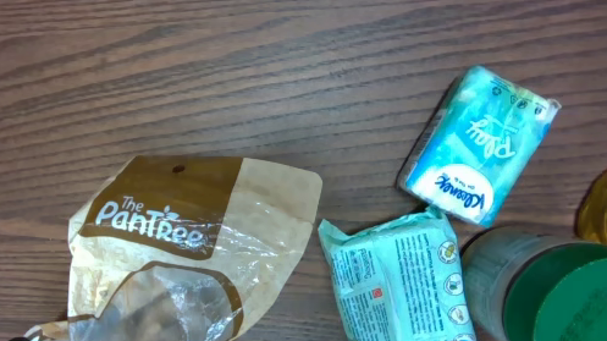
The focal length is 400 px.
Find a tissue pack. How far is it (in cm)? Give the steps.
Location: (487, 127)
Opposite edges: (439, 206), (513, 84)
Span in the image = √((513 - 439)² + (206 - 84)²) = 143 px
True span ≈ 7.3 cm
Depth = focal length × true span / span in the image = 400 × 7.3 / 143 = 20.4 cm
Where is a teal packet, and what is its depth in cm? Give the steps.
Location: (392, 262)
Opposite edges: (342, 317), (462, 288)
Span in the image = √((462 - 342)² + (317 - 288)²) = 123 px
True span ≈ 6.8 cm
Depth = focal length × true span / span in the image = 400 × 6.8 / 123 = 22.1 cm
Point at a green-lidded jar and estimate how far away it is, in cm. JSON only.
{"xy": [552, 286], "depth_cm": 16.3}
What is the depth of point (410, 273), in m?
0.222
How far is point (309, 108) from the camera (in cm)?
24.4
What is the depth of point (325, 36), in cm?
23.8
